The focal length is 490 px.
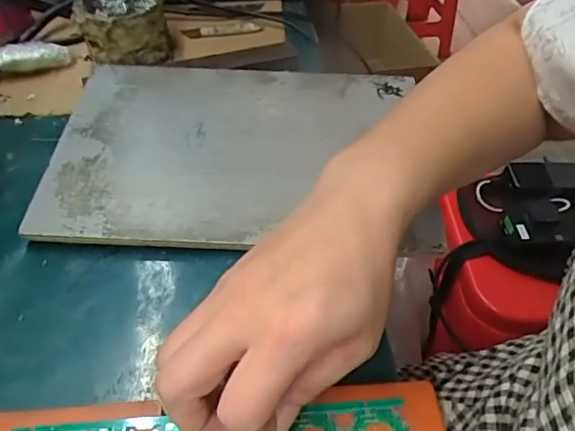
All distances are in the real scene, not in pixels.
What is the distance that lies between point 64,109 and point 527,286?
0.60m

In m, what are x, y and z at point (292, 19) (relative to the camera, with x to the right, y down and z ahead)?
(0.006, -0.228, 0.563)

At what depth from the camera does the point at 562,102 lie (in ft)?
0.97

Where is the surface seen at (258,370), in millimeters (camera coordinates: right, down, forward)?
(-12, 64, 202)

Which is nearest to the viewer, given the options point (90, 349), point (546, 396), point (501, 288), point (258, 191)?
point (546, 396)

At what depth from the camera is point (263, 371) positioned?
20.1 centimetres

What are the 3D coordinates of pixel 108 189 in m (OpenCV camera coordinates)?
(-0.135, -0.019, 0.367)

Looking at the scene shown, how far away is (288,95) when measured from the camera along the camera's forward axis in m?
0.44

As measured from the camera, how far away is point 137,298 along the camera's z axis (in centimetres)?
32.1

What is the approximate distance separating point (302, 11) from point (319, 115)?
0.22 meters

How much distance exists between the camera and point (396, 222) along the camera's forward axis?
23.6 cm

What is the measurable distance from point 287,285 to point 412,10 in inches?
92.83

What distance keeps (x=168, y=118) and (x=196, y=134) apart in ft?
0.10

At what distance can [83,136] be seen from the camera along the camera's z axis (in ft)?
1.31

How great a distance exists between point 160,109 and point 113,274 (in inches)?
6.06

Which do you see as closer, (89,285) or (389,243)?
(389,243)

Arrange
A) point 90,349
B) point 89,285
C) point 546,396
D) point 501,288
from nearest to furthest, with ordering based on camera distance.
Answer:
point 546,396, point 90,349, point 89,285, point 501,288

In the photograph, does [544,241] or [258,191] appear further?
[544,241]

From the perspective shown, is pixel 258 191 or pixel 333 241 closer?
pixel 333 241

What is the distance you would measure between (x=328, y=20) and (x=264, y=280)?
3.825 ft

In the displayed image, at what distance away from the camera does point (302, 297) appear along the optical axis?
206mm

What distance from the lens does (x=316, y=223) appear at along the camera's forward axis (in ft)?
0.78

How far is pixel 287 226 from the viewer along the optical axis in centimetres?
25.0
